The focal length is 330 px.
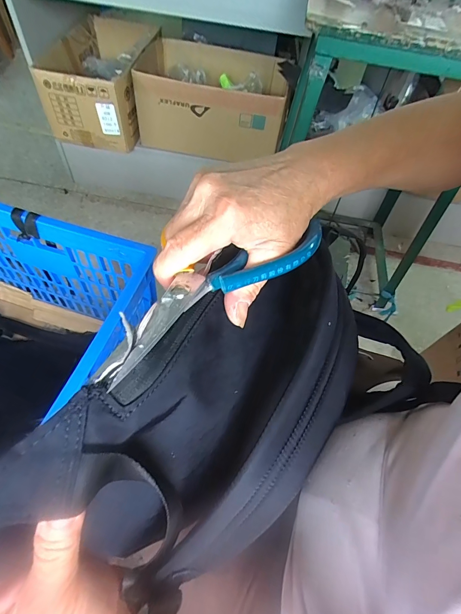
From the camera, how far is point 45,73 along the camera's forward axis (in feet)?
3.442

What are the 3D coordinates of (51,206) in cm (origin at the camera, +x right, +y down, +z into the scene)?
(-75.1, -42.0, 138.2)

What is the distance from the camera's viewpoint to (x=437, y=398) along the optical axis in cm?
29.1

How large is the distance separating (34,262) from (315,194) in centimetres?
86.5

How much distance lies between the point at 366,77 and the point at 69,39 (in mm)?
1068

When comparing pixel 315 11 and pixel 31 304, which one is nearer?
pixel 315 11

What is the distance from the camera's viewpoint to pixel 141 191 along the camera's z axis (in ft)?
4.842

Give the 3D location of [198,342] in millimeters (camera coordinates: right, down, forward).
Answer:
(-19, 21, 195)

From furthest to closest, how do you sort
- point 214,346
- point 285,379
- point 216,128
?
point 216,128 > point 285,379 > point 214,346

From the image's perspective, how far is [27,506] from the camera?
13.6 centimetres

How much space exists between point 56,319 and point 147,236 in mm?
480

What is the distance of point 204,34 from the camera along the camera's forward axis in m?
1.297

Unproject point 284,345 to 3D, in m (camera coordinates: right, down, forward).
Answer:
(0.049, 0.035, 0.297)

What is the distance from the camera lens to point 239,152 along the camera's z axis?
1.231 metres

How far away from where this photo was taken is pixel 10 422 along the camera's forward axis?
2.540 feet

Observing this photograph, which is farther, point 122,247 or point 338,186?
point 122,247

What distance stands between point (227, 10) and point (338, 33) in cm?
42.4

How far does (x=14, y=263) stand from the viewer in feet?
2.962

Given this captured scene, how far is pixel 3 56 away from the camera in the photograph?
2013mm

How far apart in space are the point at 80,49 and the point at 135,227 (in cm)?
72.5

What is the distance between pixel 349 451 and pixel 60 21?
157.4cm

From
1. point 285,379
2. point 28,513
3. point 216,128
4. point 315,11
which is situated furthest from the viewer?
point 216,128

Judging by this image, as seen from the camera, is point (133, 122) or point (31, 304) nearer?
point (31, 304)
